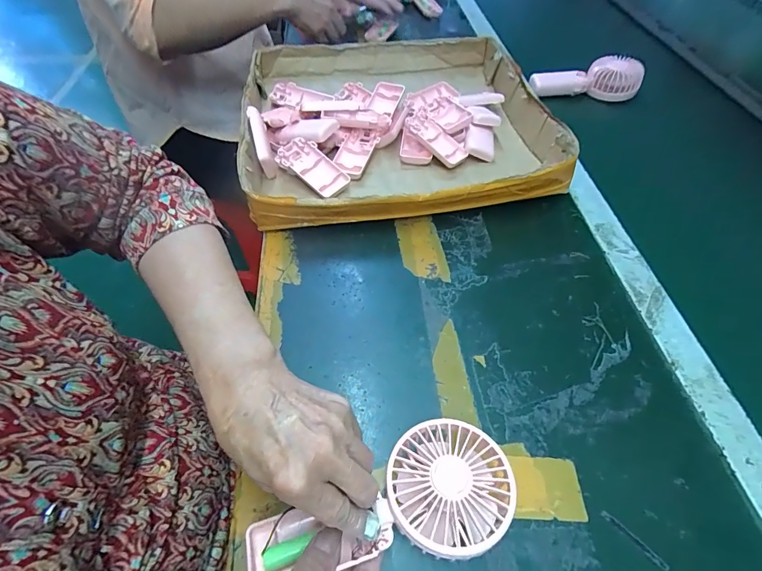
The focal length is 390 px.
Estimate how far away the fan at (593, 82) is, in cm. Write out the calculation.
Edges: (529, 78), (643, 78)
Real span ≈ 19.9 cm
Apparent span = 643 - 529 = 114 px
Depth = focal length * real span / apparent span = 390 * 19.9 / 114 = 68.1 cm
